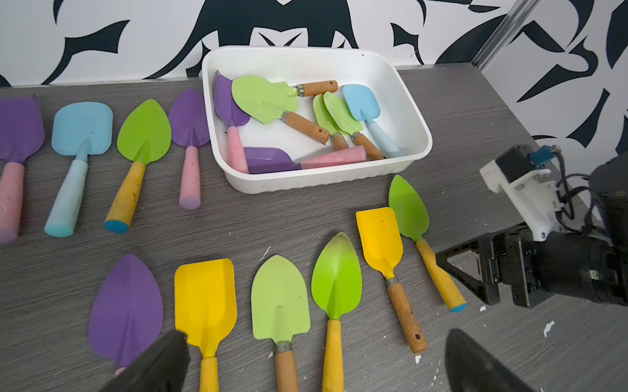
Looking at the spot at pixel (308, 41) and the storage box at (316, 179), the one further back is the spot at pixel (308, 41).
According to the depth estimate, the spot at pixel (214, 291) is 31.5 cm from the camera.
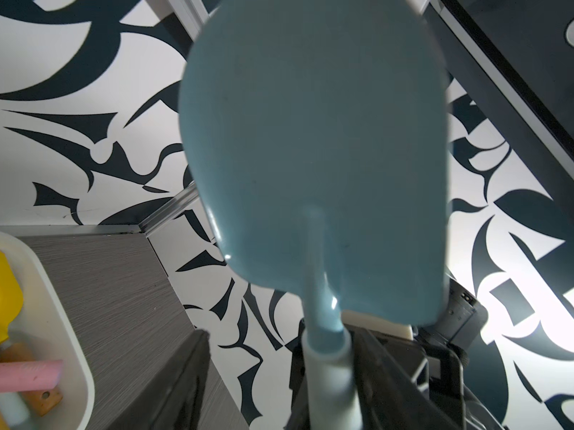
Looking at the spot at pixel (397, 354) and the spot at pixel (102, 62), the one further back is the spot at pixel (102, 62).
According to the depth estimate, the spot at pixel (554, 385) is 61.5 cm from the camera.
